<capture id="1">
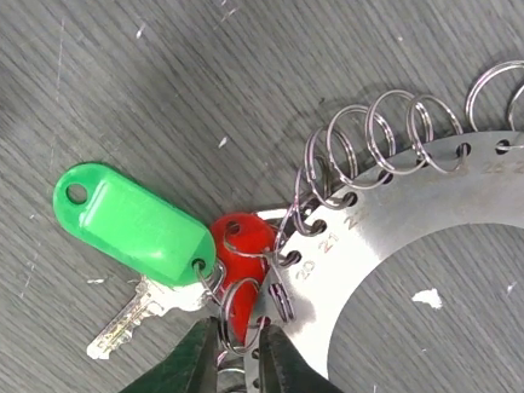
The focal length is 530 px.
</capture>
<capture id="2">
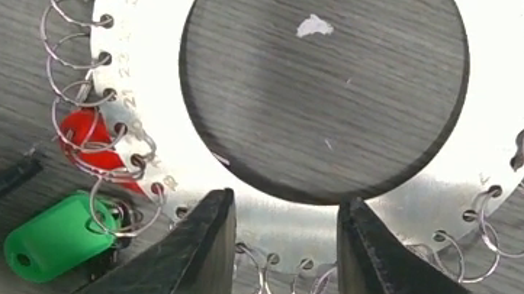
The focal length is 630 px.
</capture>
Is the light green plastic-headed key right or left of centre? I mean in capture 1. left
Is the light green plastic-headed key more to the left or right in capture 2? left
